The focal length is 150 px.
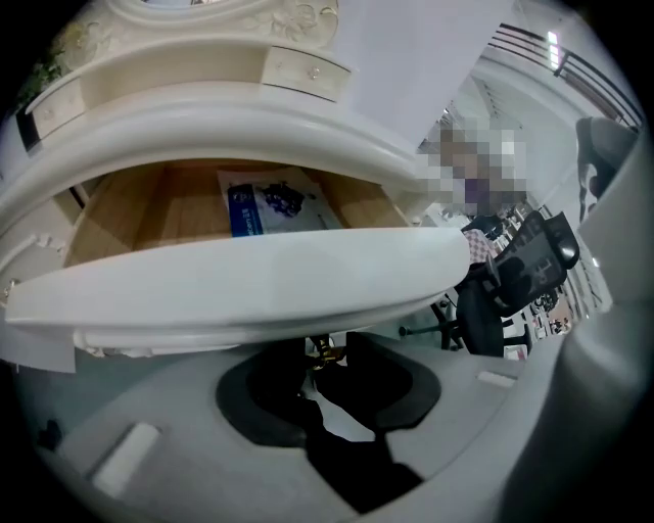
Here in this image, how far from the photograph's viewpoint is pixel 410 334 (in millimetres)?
988

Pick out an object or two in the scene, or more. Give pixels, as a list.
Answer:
- open drawer [255,275]
